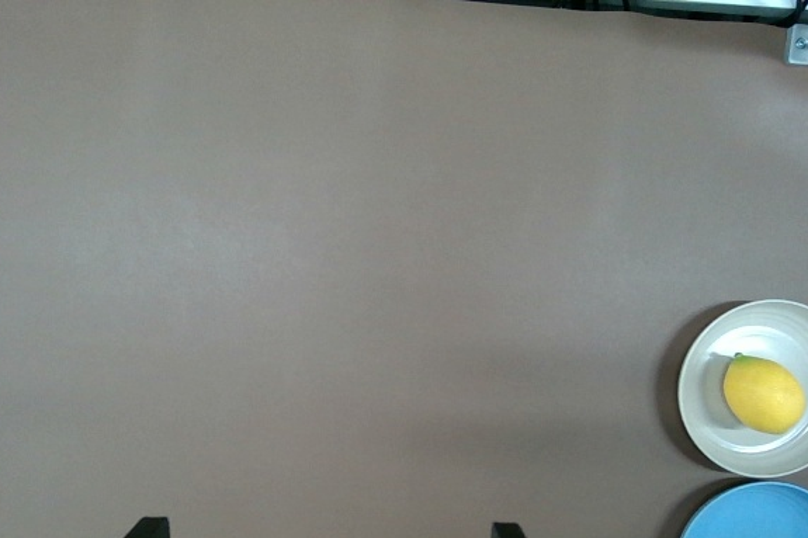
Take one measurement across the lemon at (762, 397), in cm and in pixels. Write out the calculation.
Actual size ≈ 7.0 cm
Opposite edges: (753, 427), (774, 363)
Apparent size = √((774 − 753)² + (427 − 363)²) = 67 px
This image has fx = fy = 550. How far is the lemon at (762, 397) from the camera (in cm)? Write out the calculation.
Distance from the camera = focal length × actual size ÷ apparent size = 550 × 7.0 ÷ 67 = 57.5 cm
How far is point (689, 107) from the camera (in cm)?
59.6
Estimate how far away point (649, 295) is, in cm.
61.0
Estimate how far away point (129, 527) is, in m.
0.623
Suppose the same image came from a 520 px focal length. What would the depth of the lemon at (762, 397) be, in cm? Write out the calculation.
Distance from the camera = focal length × actual size ÷ apparent size = 520 × 7.0 ÷ 67 = 54.3 cm
